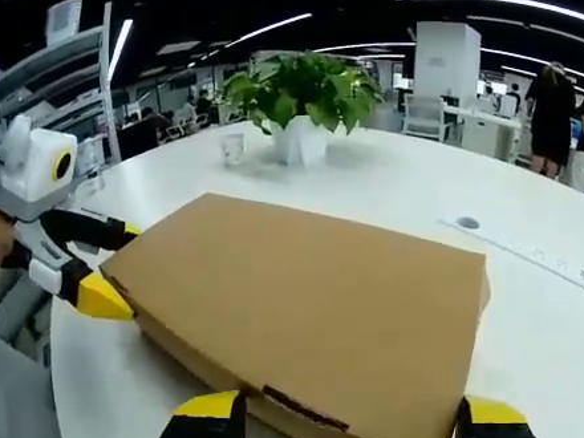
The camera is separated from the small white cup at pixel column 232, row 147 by 0.761 meters.
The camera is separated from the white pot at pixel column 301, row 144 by 0.685 meters.
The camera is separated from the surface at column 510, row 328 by 0.198 meters.
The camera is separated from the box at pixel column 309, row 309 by 0.134 meters.
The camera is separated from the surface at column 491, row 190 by 0.513 meters.
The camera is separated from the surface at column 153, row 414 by 0.174 meters.
